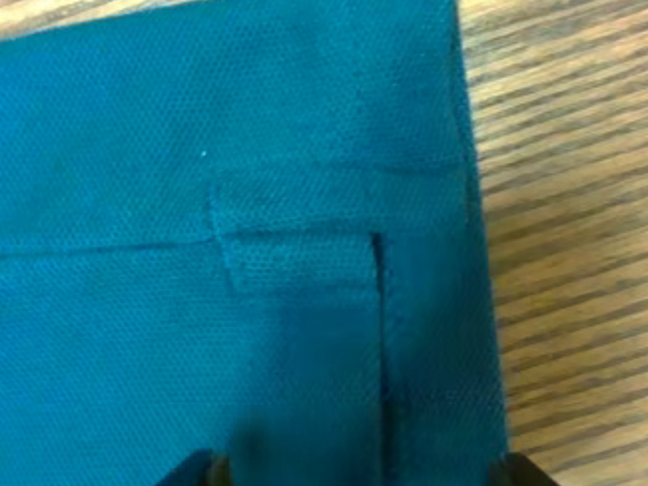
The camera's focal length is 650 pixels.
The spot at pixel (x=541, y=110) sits 11.1 cm from the camera.
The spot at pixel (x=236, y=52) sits 11.2 cm from the camera.
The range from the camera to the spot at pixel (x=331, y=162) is 10.9 cm.
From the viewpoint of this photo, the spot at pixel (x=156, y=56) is 11.4 cm away.
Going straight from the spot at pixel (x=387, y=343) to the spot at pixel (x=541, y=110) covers 4.8 cm.
